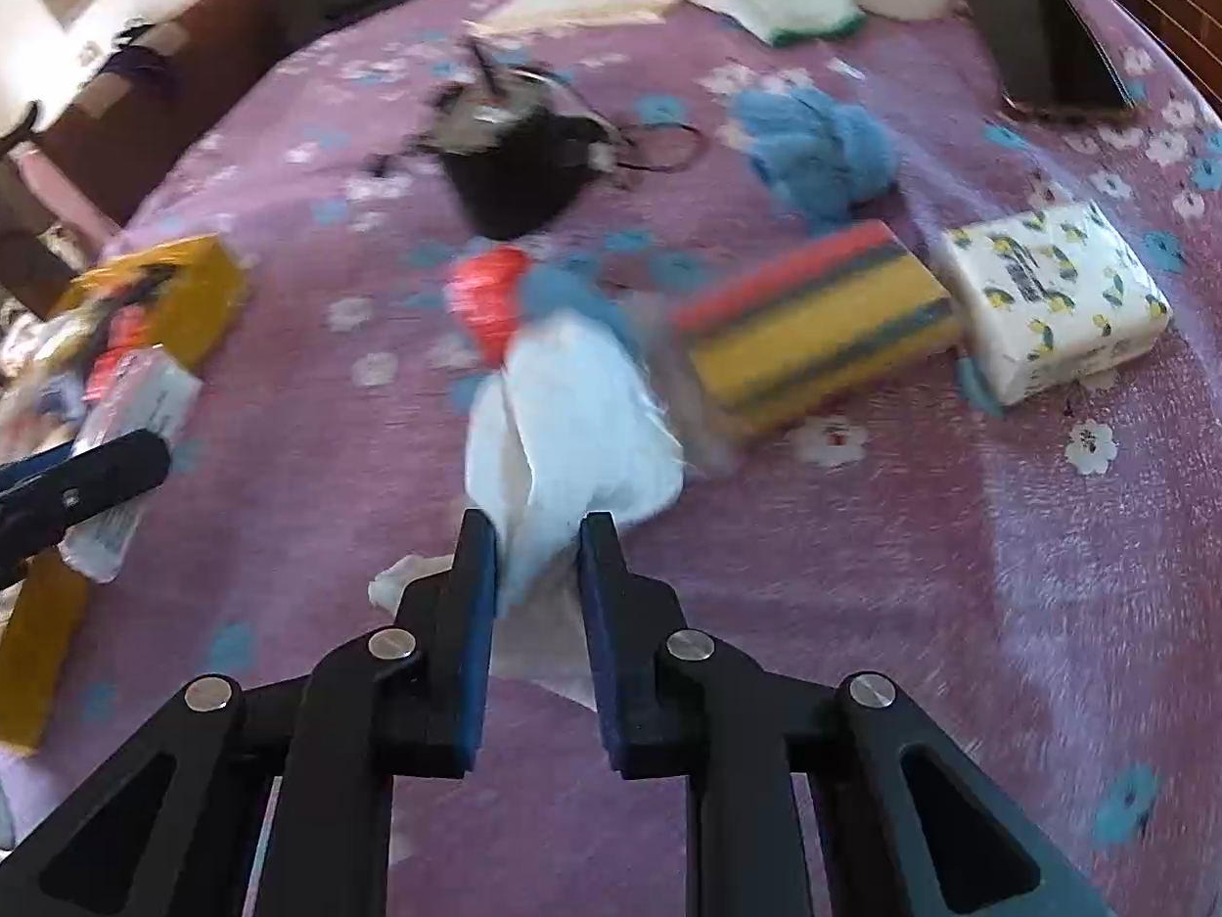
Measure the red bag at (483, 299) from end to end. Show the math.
Actual size ≈ 3.5 cm
Edges: (474, 344), (495, 246)
Apparent size = sqrt((495 - 474)^2 + (344 - 246)^2) = 100 px
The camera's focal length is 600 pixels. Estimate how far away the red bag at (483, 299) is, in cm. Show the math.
Depth = focal length * actual size / apparent size = 600 * 3.5 / 100 = 21.0 cm
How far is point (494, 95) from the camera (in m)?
0.236
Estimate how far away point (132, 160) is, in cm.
120.2
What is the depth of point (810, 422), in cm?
16.1
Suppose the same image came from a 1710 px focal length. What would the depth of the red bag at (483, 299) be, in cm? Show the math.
Depth = focal length * actual size / apparent size = 1710 * 3.5 / 100 = 59.9 cm
